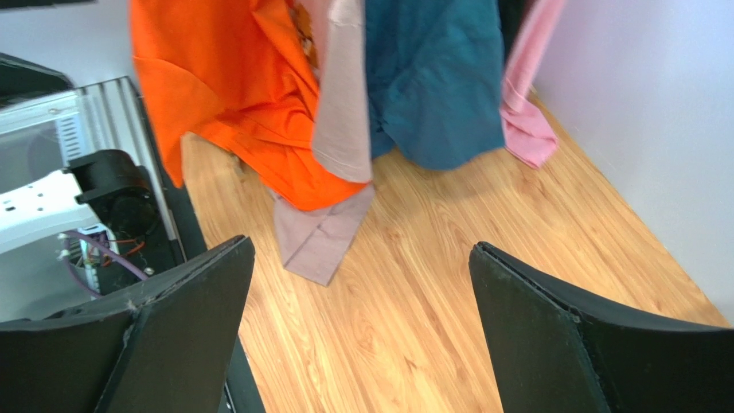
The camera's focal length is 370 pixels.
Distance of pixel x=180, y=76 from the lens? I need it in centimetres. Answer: About 36 centimetres.
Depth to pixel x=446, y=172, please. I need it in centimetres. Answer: Around 67 centimetres.
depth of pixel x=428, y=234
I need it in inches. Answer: I'd say 24 inches.
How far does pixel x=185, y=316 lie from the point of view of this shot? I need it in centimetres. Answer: Roughly 9 centimetres from the viewpoint.
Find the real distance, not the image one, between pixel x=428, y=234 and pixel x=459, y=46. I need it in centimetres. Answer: roughly 31 centimetres
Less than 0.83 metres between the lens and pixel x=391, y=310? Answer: yes
